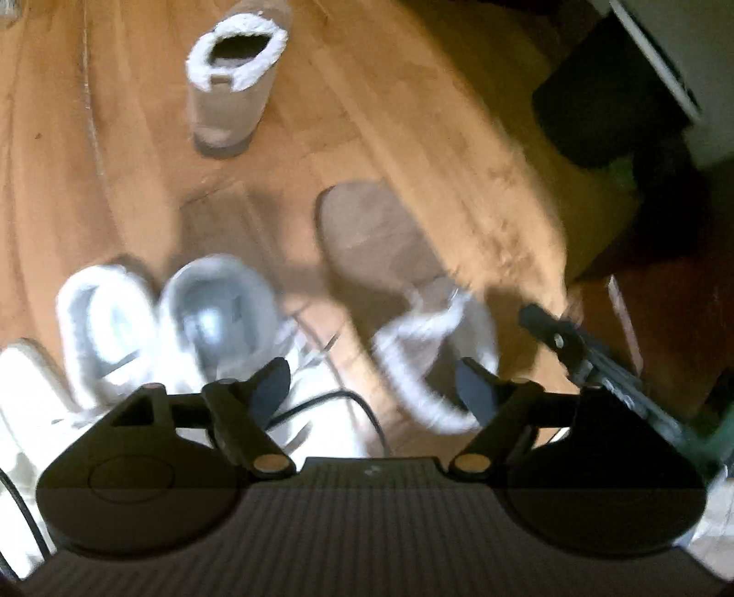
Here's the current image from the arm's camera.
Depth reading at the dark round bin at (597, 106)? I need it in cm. 36 centimeters.
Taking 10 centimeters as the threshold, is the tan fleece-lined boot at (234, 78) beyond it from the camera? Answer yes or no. Yes.
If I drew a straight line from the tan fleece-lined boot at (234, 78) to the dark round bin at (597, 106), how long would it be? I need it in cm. 47 centimeters.
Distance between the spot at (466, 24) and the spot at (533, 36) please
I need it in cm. 20 centimeters.
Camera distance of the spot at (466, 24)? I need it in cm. 46 centimeters.
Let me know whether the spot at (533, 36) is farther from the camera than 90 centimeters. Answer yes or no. No.
